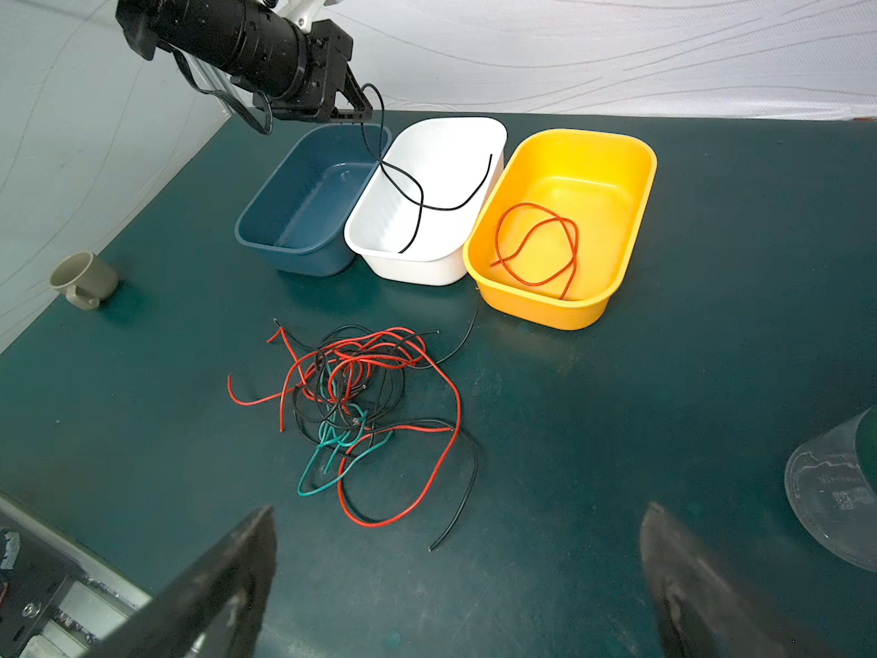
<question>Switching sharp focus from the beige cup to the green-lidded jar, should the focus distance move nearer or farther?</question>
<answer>nearer</answer>
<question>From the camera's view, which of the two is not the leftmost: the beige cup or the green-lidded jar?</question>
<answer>the green-lidded jar</answer>
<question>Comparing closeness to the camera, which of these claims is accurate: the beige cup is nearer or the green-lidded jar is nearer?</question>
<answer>the green-lidded jar is nearer</answer>
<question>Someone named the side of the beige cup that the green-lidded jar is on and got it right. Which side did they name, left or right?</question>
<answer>right</answer>
